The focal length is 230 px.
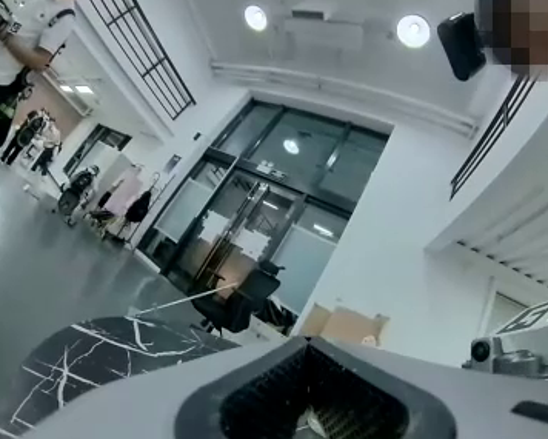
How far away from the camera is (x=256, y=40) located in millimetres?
4066

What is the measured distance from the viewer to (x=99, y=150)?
4480 millimetres

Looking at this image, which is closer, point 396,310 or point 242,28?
point 396,310

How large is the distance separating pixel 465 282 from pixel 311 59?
4672mm

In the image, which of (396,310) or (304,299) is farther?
(304,299)

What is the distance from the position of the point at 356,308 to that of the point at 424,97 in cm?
374.7

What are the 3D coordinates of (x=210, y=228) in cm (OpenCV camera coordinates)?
(-112.7, 16.0, 407.9)

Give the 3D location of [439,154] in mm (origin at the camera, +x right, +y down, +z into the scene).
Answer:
(2787, -1135, 3297)

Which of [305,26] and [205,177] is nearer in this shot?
[305,26]

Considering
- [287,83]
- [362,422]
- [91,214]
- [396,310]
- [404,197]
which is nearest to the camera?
[362,422]

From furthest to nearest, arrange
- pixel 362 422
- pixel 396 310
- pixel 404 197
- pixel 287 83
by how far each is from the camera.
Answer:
pixel 287 83
pixel 404 197
pixel 396 310
pixel 362 422

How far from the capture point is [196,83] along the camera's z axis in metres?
4.88

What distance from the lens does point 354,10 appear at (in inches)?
106.29

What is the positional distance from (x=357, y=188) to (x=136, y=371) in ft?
12.96

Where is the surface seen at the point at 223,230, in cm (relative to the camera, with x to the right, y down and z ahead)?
(-86.3, 18.4, 400.2)

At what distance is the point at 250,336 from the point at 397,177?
10.460 ft

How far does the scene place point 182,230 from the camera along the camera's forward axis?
419.7 centimetres

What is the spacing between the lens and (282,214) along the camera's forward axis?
3.91m

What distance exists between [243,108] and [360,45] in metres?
2.82

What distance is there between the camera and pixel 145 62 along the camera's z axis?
3.69 m

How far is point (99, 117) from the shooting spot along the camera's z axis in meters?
4.75

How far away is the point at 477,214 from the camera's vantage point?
6.435 ft

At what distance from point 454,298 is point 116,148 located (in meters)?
6.95
